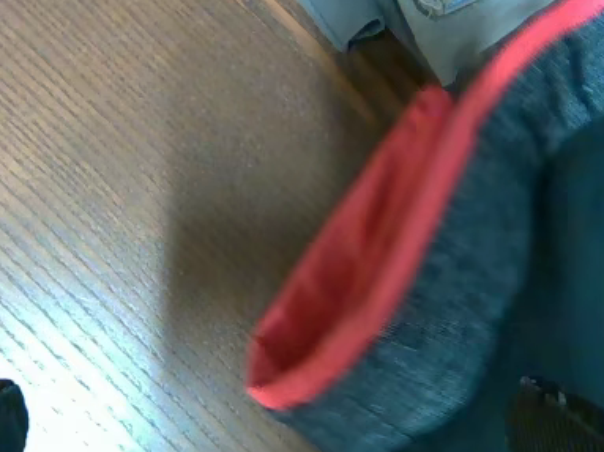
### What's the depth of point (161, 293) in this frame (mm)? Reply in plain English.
From where the picture was taken, point (161, 293) is about 194 mm away.

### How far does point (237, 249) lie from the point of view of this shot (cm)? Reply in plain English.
From where the picture was taken, point (237, 249) is about 20.2 cm away.

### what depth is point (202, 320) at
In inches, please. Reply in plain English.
Point (202, 320) has a depth from the camera of 7.7 in.

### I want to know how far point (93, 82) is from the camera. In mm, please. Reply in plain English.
Measured from the camera, point (93, 82) is 195 mm away.

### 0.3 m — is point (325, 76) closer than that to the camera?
Yep.

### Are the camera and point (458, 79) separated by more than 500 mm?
Nope.

